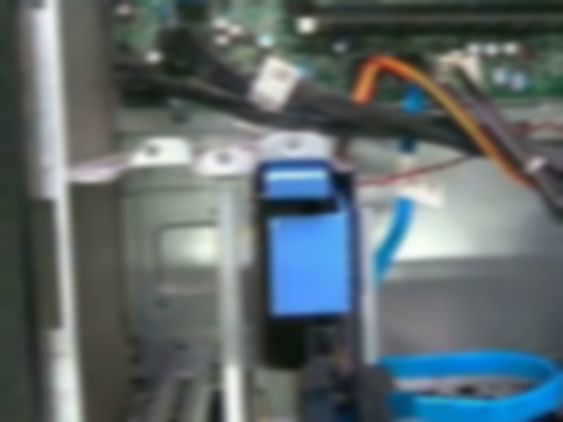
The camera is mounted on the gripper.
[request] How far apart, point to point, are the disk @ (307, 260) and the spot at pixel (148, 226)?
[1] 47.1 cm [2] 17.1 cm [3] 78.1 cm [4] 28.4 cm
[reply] [2]
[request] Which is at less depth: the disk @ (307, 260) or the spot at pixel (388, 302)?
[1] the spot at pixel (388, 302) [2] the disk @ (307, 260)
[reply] [2]
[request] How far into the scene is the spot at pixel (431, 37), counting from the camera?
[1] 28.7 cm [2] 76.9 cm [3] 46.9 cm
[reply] [1]
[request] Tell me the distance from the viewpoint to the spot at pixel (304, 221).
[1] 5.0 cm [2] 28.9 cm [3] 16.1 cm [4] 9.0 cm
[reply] [3]
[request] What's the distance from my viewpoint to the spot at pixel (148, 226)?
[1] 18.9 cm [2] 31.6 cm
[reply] [2]
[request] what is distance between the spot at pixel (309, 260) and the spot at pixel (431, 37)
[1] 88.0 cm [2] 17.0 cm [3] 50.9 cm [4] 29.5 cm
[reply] [2]
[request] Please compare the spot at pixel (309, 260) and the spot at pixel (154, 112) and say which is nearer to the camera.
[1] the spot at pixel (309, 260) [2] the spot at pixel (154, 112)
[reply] [1]
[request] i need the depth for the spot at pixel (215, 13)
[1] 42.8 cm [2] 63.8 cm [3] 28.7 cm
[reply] [3]
